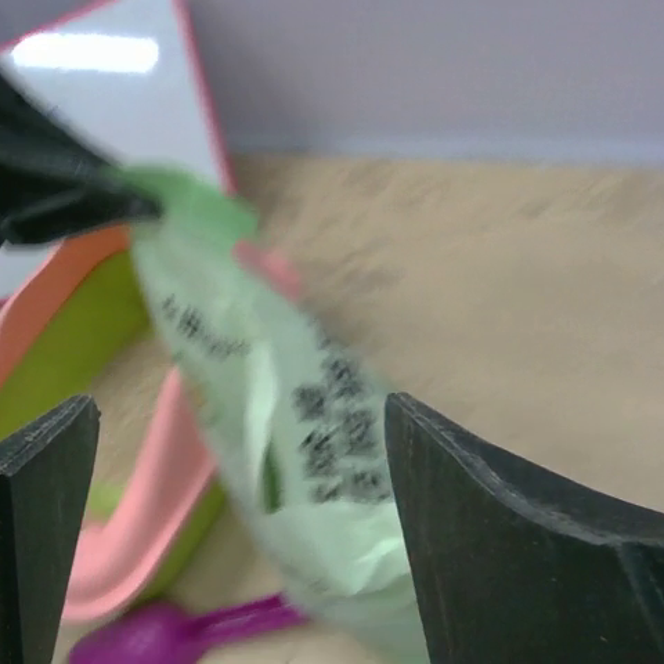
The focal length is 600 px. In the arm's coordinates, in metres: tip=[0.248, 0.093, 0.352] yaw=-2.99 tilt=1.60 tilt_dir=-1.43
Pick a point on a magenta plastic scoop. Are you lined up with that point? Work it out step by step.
Magenta plastic scoop: at (159, 635)
Where the gripper would land if lowered straight down: (366, 578)
Error right in the image ≈ -0.191 m
Error up in the image ≈ 0.036 m (measured parallel to the ground, though from here the point appears below the landing spot)
Image right, in the arm's axes = (cos(yaw), sin(yaw)) = (cos(-2.99), sin(-2.99)) = (-0.989, -0.151)
Image up, in the arm's axes = (-sin(yaw), cos(yaw)) = (0.151, -0.989)
Move = error right × image right + error up × image up = -0.191 × (-0.989, -0.151) + 0.036 × (0.151, -0.989) = (0.194, -0.007) m
New position = tip + move = (0.248, 0.093) + (0.194, -0.007) = (0.442, 0.086) m
Distance to move = √(0.194² + (-0.007)²) = 0.194 m
Lined up (within 0.02 m)? 0.194 ≥ 0.02, so no
